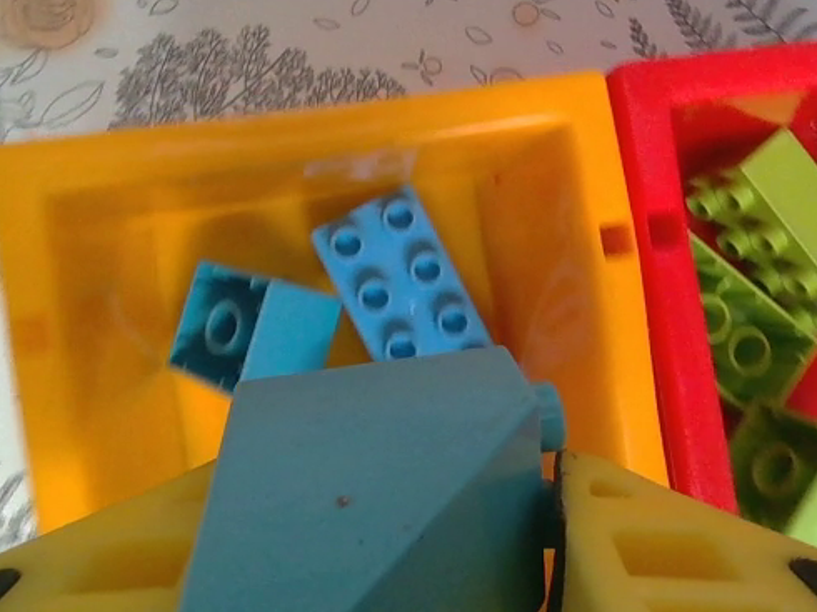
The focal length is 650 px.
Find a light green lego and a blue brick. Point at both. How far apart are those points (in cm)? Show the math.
Light green lego: pixel (786, 220), depth ≈ 18.1 cm
Blue brick: pixel (407, 304), depth ≈ 17.8 cm
Offset in the image plane ≈ 10.9 cm
Depth offset = 18.1 − 17.8 = 0.3 cm
Straight-line distance = √(offset in the image plane² + depth offset²) = √(10.9² + 0.3²) = 10.9 cm
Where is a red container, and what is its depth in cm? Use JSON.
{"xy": [692, 114], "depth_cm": 14.2}
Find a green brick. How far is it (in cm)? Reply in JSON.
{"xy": [762, 351], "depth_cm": 18.9}
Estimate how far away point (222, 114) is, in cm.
19.8
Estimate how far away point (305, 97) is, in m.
0.201
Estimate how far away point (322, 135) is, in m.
0.123
